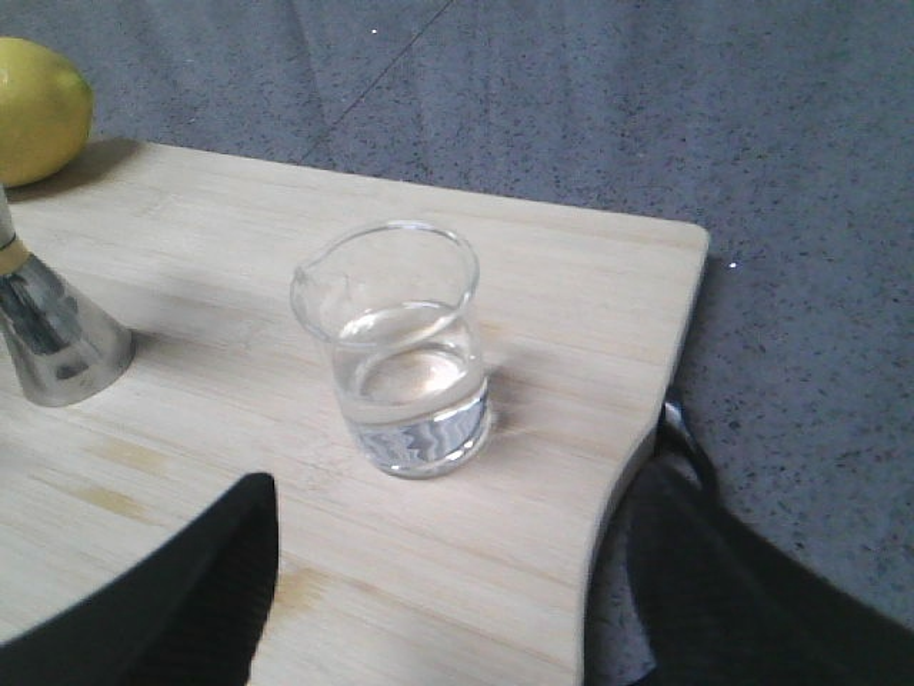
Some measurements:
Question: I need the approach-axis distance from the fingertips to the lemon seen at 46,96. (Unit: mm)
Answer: 246 millimetres

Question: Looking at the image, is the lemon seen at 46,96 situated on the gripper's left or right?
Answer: Left

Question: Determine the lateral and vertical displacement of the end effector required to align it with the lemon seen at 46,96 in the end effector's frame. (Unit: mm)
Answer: Left by 189 millimetres / up by 57 millimetres

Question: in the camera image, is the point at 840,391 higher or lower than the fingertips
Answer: Higher

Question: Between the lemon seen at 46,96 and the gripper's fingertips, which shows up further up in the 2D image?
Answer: The lemon seen at 46,96

